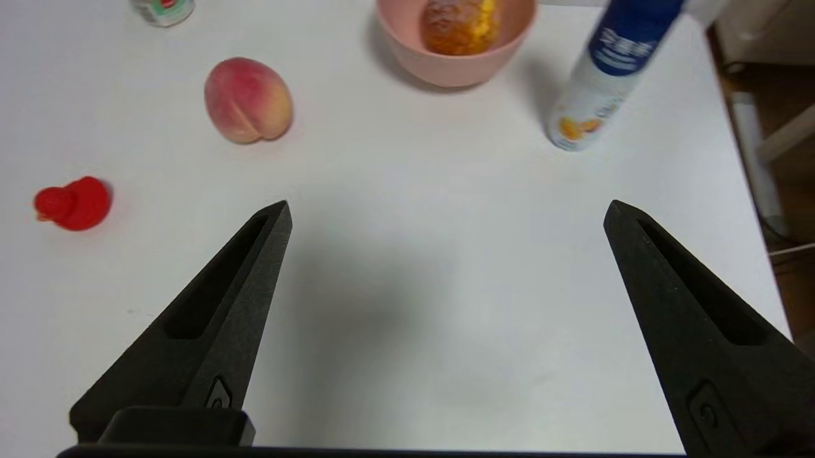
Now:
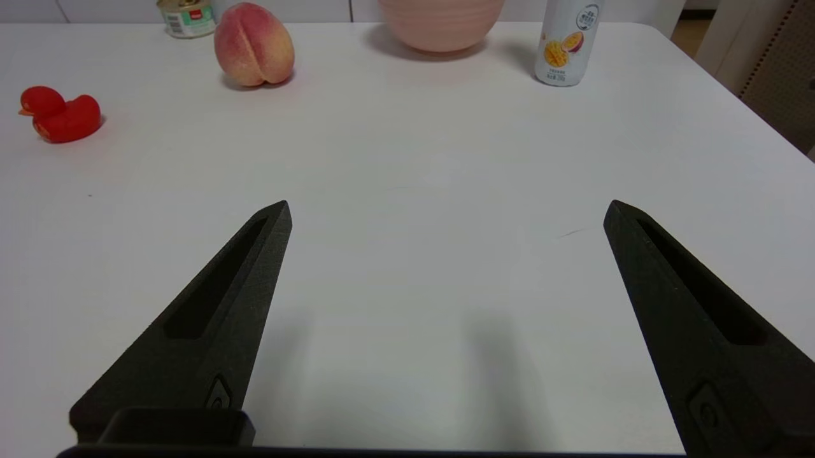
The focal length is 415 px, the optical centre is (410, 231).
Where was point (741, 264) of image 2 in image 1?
[667, 421]
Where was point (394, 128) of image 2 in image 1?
[397, 220]
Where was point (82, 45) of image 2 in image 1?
[46, 37]
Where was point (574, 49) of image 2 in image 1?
[589, 130]
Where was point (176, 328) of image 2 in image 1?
on the gripper
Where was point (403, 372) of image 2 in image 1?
out of view
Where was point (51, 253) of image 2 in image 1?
hidden
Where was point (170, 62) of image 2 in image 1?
[155, 81]
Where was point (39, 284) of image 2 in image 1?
hidden
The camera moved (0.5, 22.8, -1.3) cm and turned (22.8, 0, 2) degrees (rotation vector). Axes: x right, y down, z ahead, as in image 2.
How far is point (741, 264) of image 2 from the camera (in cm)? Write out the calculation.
Same point in image 1: (667, 421)
Lens distortion: small
Without the rotation = (667, 421) rotated by (-22.8, 0, -2) degrees = (765, 668)
Shift in y = 668 - 264 = 404 px
Pixels from centre = 668 - 231 = 437 px
Depth = (focal length * move down - pixels from centre * move ahead) / shift = (415 * 22.8 - 437 * (-1.3)) / 404 = (9462 - (-568.1)) / 404 = 10030.1 / 404 = 24.8 cm
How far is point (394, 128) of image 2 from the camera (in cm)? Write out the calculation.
Same point in image 1: (397, 220)
Lens distortion: small
Without the rotation = (397, 220) rotated by (-22.8, 0, -2) degrees = (399, 393)
Shift in y = 393 - 128 = 265 px
Pixels from centre = 393 - 231 = 162 px
Depth = (focal length * move down - pixels from centre * move ahead) / shift = (415 * 22.8 - 162 * (-1.3)) / 265 = (9462 - (-210.6)) / 265 = 9672.6 / 265 = 36.5 cm
